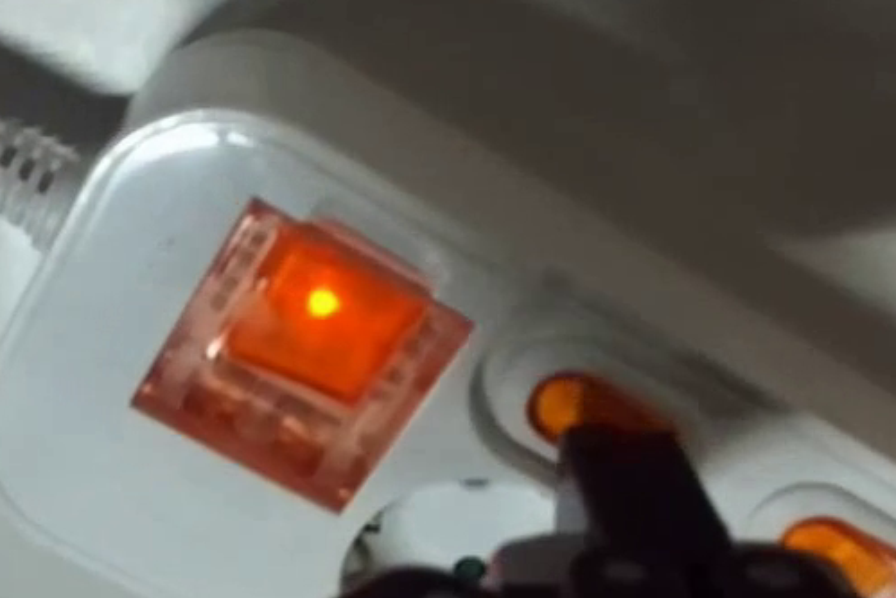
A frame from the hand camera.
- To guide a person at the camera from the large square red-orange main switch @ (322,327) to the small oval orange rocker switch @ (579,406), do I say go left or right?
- Right.
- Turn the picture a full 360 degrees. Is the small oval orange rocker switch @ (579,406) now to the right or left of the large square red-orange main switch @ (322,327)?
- Right.
